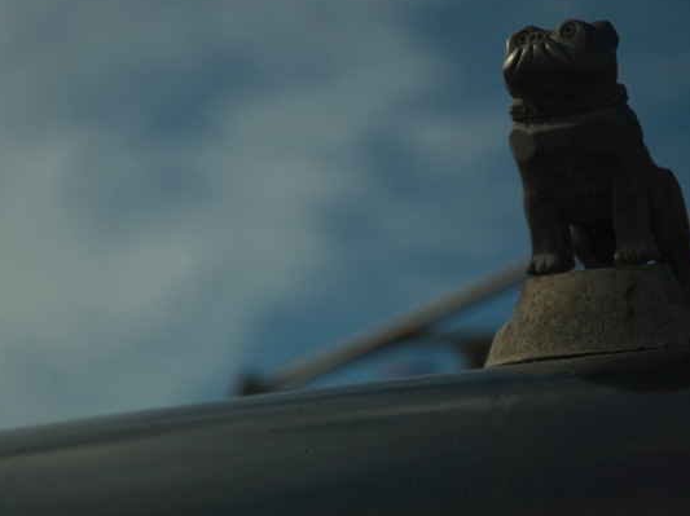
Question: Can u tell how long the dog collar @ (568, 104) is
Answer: 1.5 inches

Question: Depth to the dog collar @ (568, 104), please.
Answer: 23.9 inches

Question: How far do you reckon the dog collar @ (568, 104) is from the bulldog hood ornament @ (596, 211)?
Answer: 1.7 inches

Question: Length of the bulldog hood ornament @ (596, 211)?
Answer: 4.3 inches

